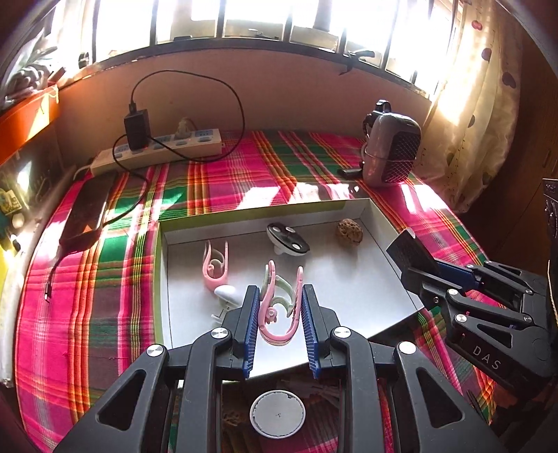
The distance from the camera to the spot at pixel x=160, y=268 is 163 mm.
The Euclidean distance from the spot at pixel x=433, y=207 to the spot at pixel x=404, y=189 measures 73 mm.
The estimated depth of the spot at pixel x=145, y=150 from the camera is 299 mm.
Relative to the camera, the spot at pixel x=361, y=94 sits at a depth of 433 mm.
